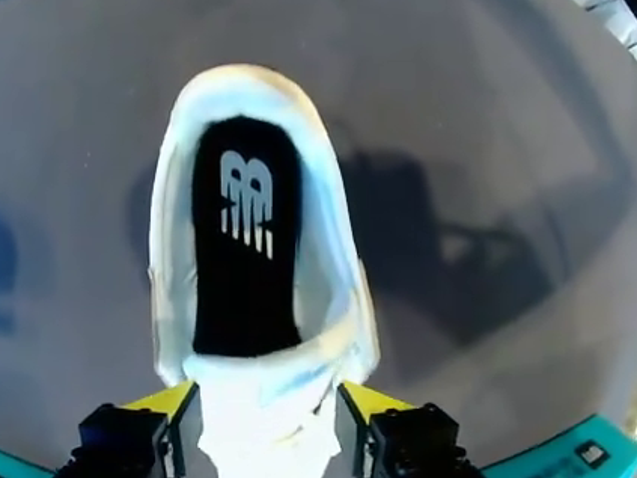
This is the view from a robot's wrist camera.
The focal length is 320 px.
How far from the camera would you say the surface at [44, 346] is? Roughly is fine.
approx. 19 cm
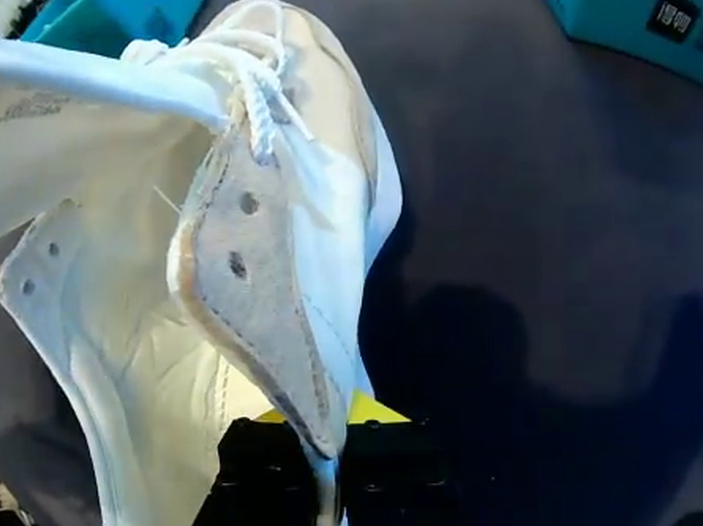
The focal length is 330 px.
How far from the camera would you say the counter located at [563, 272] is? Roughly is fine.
approx. 17 cm
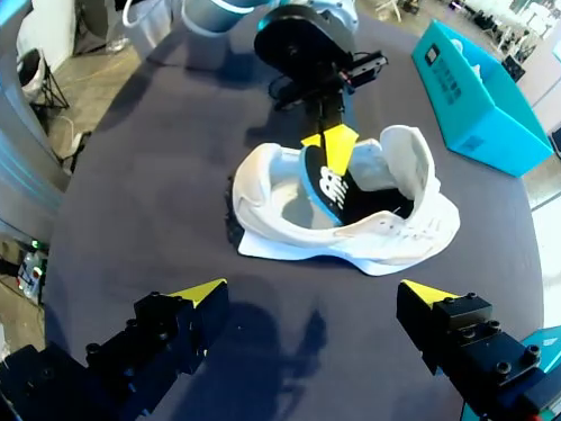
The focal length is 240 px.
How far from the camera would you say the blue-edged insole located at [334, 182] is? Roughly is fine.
approx. 19 cm
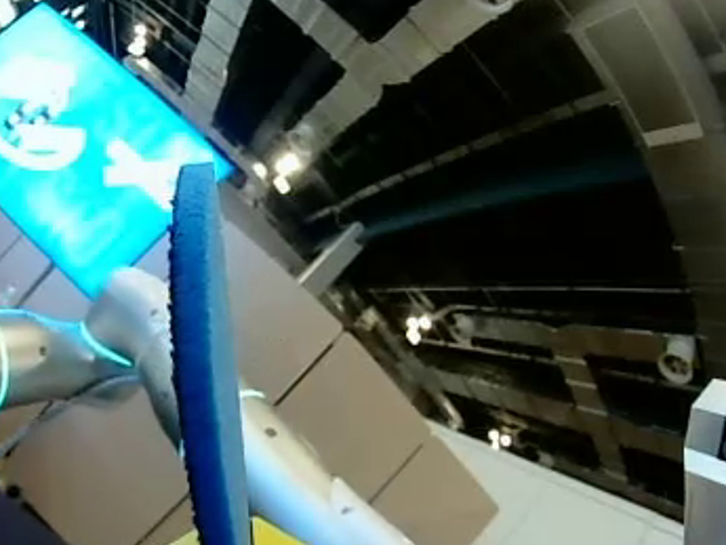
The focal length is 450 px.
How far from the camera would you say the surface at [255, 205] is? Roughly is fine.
approx. 737 cm
